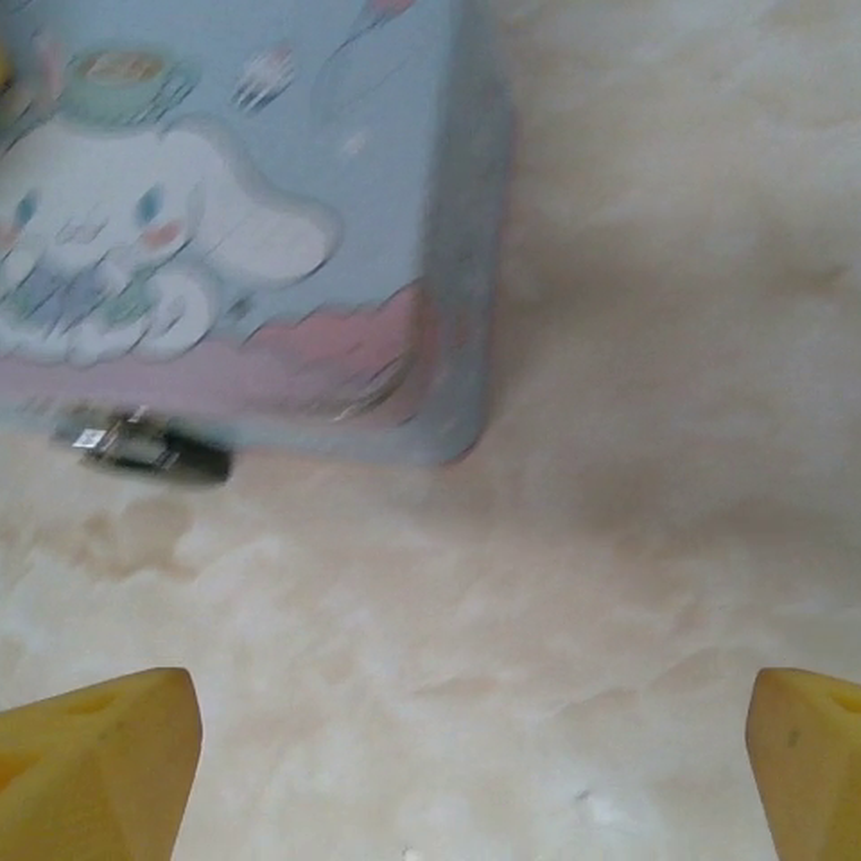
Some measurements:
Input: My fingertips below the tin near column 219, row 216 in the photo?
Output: Yes.
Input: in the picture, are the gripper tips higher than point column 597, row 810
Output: Yes.
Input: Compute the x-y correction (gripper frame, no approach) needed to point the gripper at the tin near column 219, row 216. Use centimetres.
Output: 5.5 cm to the left, then 4.9 cm up.
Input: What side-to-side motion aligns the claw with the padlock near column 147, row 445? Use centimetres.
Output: 8.7 cm to the left.
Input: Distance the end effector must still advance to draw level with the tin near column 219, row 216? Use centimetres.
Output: Approximately 9.0 cm.
